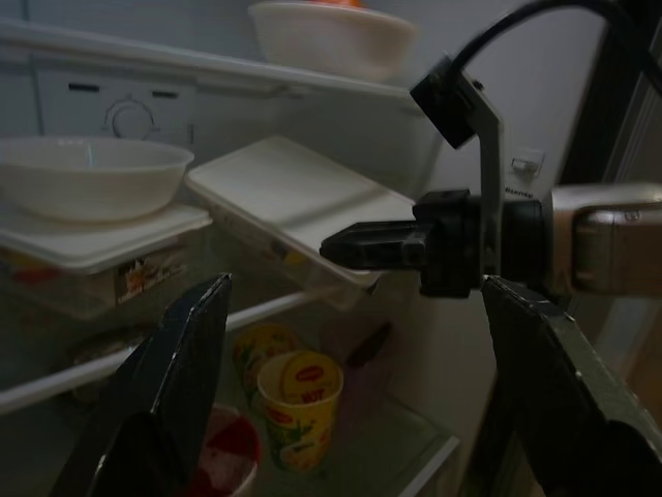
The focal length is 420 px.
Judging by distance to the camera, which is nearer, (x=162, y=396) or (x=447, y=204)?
(x=162, y=396)

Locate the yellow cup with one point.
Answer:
(301, 398)

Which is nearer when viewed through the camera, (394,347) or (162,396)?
(162,396)

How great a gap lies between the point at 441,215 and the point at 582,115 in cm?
25.4

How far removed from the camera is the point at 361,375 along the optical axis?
51.4 centimetres

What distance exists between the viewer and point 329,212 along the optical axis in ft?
1.289

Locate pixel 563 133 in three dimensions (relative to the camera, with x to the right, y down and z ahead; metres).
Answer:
(0.213, -0.104, 0.387)

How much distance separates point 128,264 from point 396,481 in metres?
0.357

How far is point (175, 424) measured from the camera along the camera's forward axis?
0.229 feet

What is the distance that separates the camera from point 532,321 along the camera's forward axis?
0.082m

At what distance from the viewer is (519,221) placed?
197 millimetres

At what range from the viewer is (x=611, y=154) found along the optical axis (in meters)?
0.365

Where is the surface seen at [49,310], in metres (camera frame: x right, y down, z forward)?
(-0.209, 0.047, 0.309)

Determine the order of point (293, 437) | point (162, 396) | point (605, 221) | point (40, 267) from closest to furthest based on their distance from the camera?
point (162, 396), point (605, 221), point (40, 267), point (293, 437)

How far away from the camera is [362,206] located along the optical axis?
417mm

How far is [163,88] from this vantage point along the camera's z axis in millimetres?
484

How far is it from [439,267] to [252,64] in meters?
0.191

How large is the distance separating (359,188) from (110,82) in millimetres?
286
